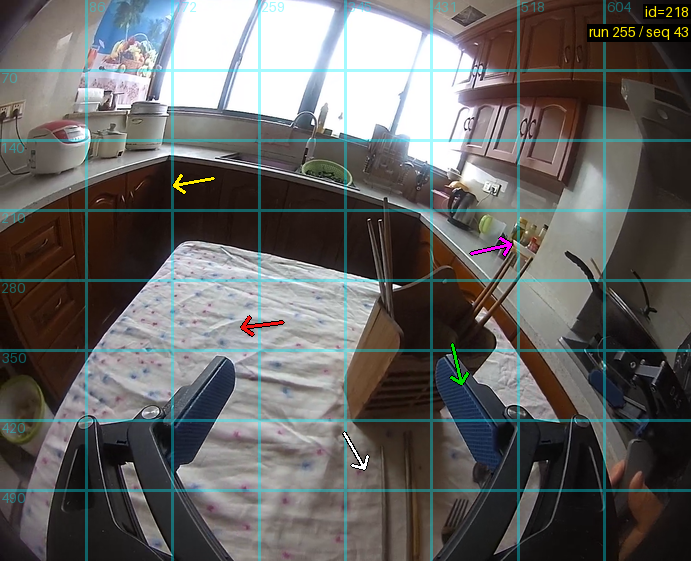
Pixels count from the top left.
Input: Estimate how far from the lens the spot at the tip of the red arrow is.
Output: I'd estimate 14 inches.
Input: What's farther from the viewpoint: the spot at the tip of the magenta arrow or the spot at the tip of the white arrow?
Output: Probably the spot at the tip of the magenta arrow.
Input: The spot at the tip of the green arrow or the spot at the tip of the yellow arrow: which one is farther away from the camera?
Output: the spot at the tip of the yellow arrow
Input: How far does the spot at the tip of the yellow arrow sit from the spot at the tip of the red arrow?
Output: 50 inches
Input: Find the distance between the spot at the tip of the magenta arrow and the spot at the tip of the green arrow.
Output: About 51 inches.
